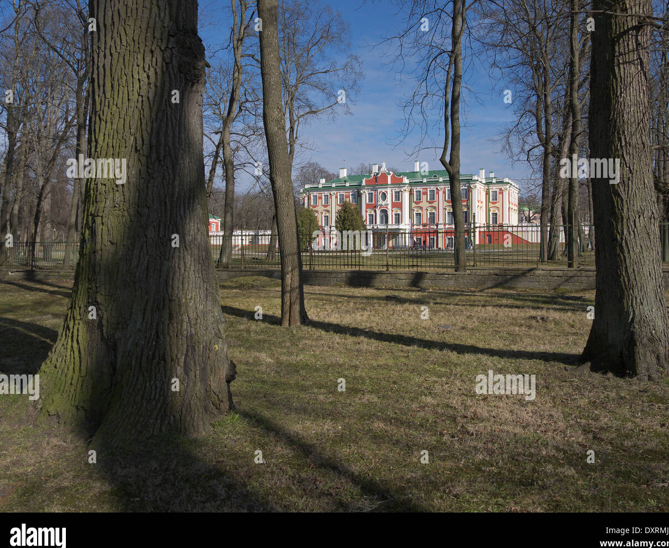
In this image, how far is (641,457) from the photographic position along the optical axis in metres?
3.67

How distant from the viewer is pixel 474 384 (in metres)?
5.62

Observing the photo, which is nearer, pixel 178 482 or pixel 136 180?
pixel 178 482

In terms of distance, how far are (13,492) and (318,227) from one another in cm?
5000

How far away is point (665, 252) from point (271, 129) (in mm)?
14322

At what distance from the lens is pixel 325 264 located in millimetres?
17738

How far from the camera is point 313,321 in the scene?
9942 millimetres

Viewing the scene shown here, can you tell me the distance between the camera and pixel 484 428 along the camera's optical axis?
14.1 feet

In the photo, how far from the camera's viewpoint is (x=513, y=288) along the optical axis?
1453 centimetres

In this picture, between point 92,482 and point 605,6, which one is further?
point 605,6

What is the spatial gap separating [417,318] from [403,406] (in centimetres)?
532

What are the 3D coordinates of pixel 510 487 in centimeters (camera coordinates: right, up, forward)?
(112, -136, 327)

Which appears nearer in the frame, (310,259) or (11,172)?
(310,259)

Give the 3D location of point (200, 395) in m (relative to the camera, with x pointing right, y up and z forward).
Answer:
(-1.09, -0.98, 4.18)

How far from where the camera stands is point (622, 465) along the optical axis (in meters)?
3.56

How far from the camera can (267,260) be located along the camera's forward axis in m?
20.5

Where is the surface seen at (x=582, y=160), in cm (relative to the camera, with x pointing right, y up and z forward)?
(886, 405, 1811)

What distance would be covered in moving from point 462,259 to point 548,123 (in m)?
8.87

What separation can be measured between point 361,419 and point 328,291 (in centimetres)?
1058

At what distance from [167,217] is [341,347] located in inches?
160

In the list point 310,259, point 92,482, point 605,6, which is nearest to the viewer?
point 92,482

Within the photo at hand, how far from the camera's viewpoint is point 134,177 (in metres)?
4.09

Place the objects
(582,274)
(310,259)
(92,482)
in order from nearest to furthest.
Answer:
(92,482) < (582,274) < (310,259)
